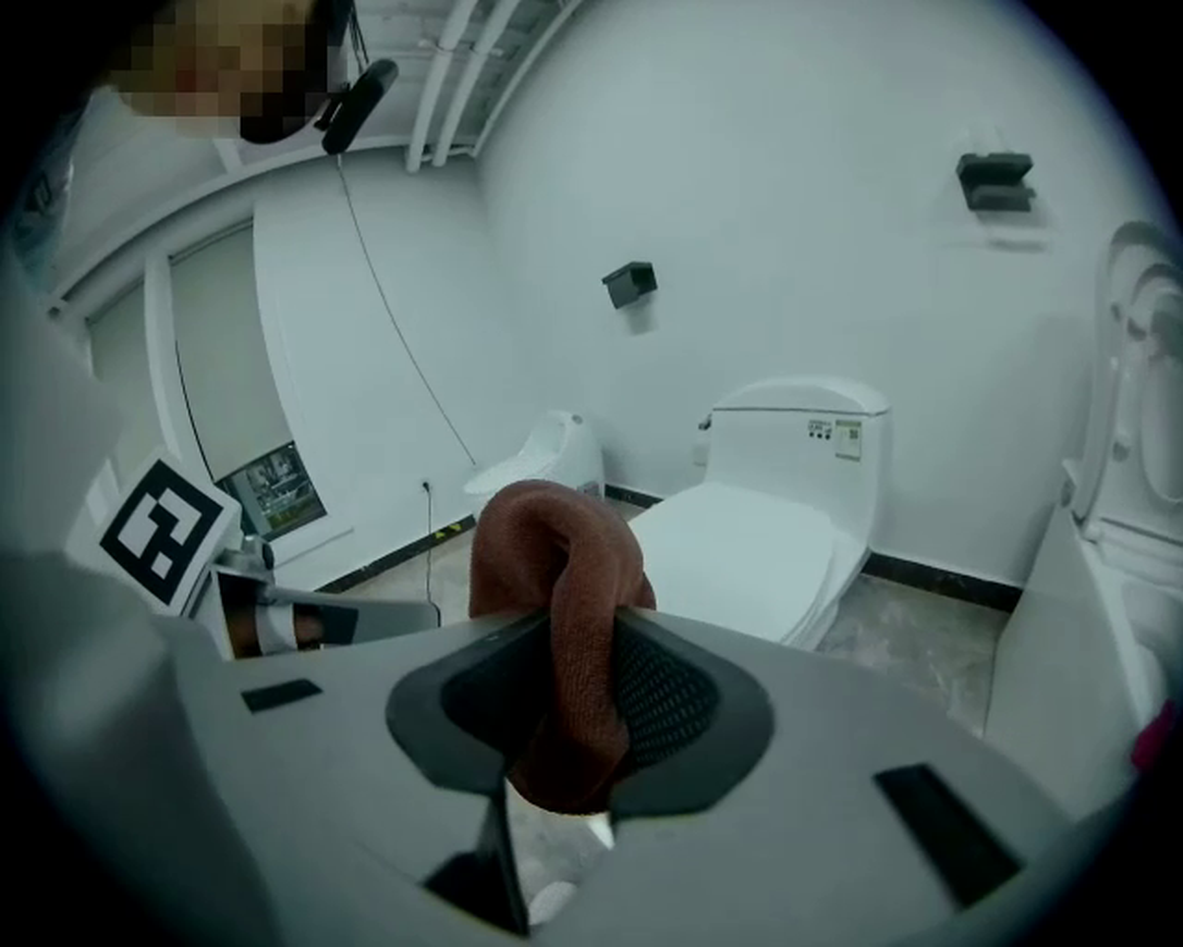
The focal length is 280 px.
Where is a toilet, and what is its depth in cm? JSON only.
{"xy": [561, 452], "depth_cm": 118.2}
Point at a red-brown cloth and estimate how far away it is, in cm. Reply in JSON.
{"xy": [551, 548], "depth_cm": 10.6}
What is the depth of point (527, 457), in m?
1.309
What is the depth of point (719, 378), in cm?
89.7
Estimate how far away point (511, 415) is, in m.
1.915
